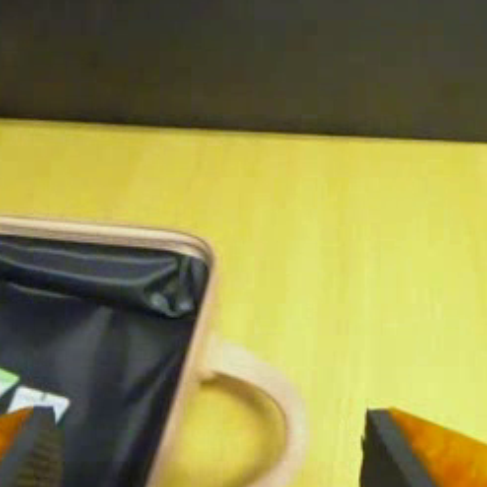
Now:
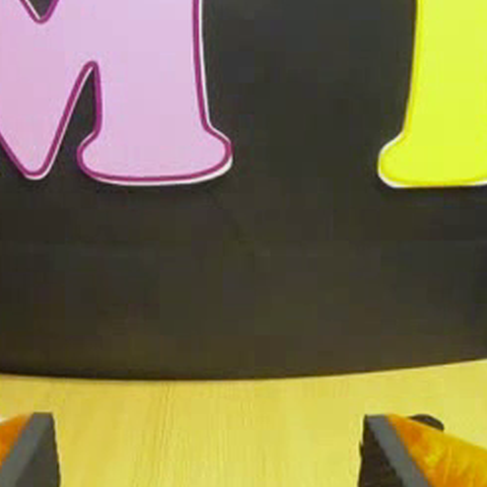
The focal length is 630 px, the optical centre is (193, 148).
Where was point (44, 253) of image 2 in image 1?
out of view
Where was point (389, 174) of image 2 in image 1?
out of view
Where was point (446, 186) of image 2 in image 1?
out of view
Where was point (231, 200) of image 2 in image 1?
out of view
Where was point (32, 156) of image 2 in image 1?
out of view
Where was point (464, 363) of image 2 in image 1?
out of view
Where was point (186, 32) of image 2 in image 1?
out of view
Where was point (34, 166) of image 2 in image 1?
out of view
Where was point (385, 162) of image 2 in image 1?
out of view
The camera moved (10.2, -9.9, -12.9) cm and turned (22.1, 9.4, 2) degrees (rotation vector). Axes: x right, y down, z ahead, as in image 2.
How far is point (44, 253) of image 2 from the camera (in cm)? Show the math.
Same point in image 1: out of view, so can't triangulate
Estimated depth: about 65.2 cm
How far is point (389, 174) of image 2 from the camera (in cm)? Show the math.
Same point in image 1: out of view, so can't triangulate
Estimated depth: about 64.5 cm
